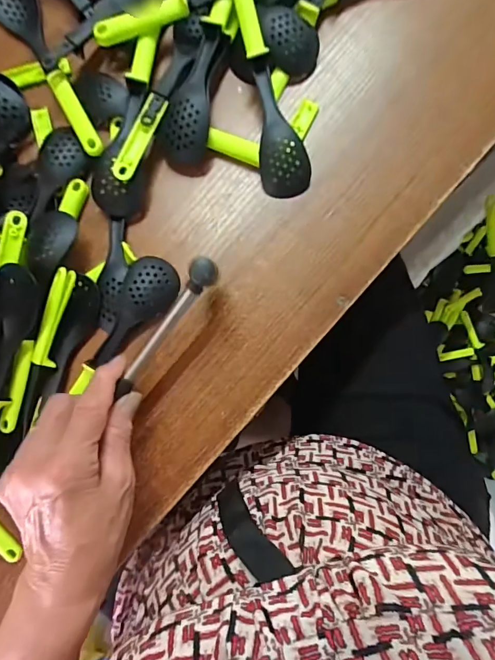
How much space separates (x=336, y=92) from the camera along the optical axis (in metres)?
0.364

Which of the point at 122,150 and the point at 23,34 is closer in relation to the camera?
the point at 122,150

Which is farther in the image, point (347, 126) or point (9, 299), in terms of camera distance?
point (347, 126)

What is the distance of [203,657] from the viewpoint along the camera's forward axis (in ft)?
0.662

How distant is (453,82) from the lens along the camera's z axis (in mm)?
353

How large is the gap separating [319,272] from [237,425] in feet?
0.468

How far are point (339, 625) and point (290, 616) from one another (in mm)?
27

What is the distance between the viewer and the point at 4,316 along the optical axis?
32.3 centimetres

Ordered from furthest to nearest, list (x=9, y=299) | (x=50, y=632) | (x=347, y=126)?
(x=347, y=126) > (x=9, y=299) > (x=50, y=632)

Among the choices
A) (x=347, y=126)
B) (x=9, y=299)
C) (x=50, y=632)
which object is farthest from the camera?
(x=347, y=126)

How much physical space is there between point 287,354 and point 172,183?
173 millimetres

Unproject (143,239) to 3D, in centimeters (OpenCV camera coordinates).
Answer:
(-8.7, -7.4, 35.8)

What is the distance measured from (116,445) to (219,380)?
3.74 inches

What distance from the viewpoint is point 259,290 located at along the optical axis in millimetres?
346

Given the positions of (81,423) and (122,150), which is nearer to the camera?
(81,423)

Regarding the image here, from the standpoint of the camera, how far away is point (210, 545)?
0.991 ft

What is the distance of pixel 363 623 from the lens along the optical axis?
0.643 feet

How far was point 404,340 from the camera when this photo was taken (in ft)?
1.601

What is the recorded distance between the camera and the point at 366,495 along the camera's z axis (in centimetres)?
33.5

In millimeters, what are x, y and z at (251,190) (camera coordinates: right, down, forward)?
(4, -115, 357)

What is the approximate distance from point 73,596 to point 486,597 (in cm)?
24.1

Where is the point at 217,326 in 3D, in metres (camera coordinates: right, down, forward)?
(-0.024, -0.002, 0.345)

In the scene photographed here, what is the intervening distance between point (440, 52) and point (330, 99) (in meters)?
0.098
